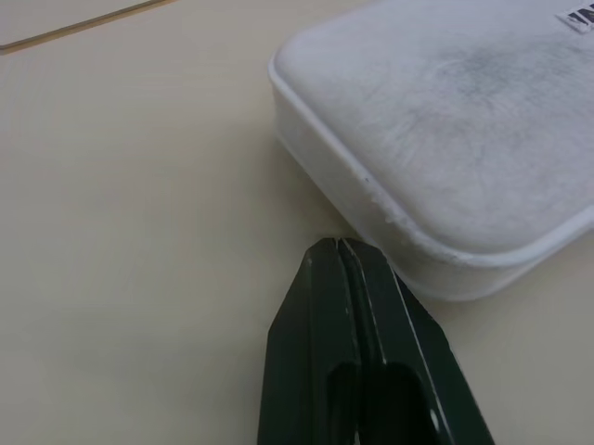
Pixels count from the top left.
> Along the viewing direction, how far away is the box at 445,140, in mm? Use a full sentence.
The camera sees the box at 445,140 at a depth of 75 millimetres.
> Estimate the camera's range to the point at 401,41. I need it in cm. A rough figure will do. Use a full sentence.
From where the picture was taken, the point at 401,41 is about 9 centimetres away.
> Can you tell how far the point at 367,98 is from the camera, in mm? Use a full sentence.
From the lens, the point at 367,98 is about 82 millimetres away.
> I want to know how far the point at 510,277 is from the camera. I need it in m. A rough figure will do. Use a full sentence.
In camera coordinates, the point at 510,277 has a depth of 0.08 metres.
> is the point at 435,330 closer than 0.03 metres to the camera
nope
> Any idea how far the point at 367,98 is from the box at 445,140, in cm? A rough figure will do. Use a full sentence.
The Euclidean distance from the point at 367,98 to the box at 445,140 measures 2 centimetres.
